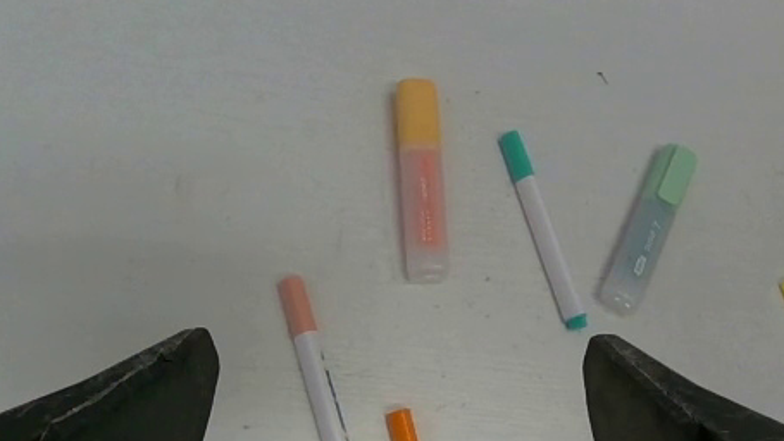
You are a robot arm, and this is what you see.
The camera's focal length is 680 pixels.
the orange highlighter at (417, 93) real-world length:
0.118 metres
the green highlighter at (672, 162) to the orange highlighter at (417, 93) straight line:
0.163 metres
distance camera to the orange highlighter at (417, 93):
0.385 metres
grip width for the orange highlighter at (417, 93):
0.024 metres
